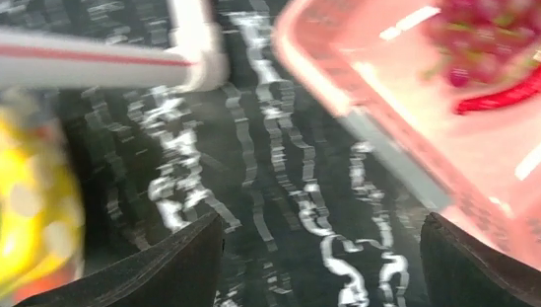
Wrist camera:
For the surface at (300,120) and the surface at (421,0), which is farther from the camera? The farther one is the surface at (300,120).
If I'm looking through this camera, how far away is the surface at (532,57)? Depth: 25.2 cm.
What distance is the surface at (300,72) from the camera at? Looks like 25.3 cm.
